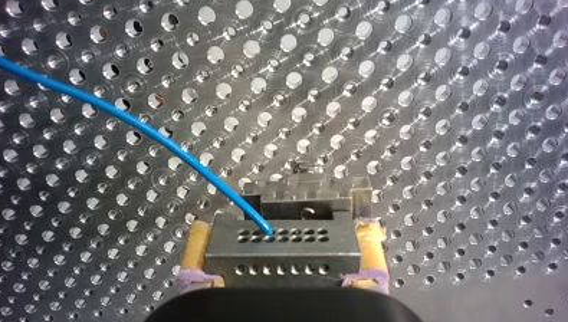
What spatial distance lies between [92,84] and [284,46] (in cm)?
11.8

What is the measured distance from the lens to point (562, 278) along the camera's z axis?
1.052ft

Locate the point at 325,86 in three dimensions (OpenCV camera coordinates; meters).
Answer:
(0.025, -0.045, 0.264)

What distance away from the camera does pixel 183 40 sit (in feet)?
0.829

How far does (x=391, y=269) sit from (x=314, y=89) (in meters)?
0.149

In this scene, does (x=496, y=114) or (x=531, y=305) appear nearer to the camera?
(x=496, y=114)

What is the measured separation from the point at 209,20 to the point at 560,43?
20.1cm

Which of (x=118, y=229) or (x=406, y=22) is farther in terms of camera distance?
(x=118, y=229)

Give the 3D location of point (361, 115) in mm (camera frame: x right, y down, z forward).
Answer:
(48, -28, 271)

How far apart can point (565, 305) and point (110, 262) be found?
347mm

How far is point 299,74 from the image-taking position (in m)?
0.261

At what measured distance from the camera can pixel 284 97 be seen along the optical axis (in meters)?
0.267

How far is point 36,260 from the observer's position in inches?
12.70

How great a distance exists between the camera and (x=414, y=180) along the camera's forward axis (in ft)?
0.951

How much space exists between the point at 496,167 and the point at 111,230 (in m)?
0.267

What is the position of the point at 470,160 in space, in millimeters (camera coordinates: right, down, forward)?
(121, 0, 284)

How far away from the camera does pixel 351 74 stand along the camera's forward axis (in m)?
0.260

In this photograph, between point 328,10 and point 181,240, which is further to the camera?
point 181,240

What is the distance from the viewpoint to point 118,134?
278 millimetres

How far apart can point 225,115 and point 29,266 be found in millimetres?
194

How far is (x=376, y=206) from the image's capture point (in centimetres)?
29.9
